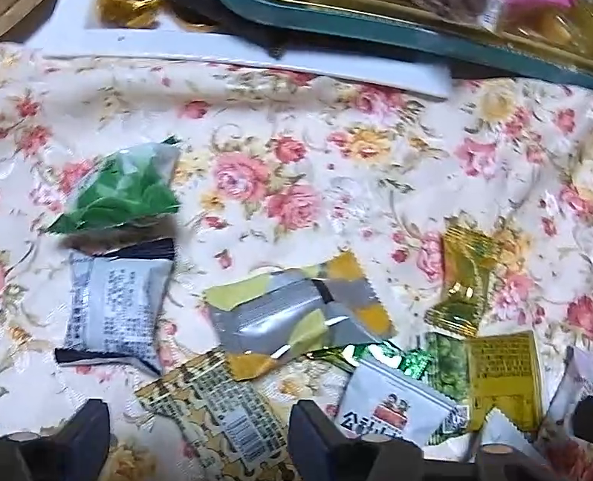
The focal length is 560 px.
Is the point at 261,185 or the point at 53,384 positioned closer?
the point at 53,384

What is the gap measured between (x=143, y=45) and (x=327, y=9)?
3.80 inches

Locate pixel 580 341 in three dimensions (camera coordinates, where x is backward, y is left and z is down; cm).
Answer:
(-26.6, -15.4, 5.0)

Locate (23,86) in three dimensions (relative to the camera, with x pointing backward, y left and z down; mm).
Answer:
(-240, 130, -78)

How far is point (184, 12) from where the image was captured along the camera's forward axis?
0.29 metres

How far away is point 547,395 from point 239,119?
211 millimetres

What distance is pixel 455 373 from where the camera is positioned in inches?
9.53

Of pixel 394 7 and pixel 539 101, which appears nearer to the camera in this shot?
pixel 394 7

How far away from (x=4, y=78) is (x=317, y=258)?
0.19 m

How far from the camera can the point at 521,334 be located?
0.26 m

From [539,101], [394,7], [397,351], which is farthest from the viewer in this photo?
[539,101]

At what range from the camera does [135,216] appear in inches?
8.93

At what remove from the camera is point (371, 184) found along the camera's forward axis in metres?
0.28

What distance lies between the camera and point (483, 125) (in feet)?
0.97

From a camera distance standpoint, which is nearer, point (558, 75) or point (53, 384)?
point (53, 384)

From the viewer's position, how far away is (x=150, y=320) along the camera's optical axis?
0.22m

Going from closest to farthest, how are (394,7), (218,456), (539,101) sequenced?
(218,456) < (394,7) < (539,101)

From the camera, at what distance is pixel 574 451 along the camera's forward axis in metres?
0.25

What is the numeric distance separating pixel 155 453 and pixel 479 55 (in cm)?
25.9

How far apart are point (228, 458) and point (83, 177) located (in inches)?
5.95

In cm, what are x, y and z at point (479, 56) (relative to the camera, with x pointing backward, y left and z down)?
(-28.3, -10.3, -10.1)

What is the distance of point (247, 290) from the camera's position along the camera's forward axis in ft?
0.79

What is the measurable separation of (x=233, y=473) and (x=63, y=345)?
0.10 metres
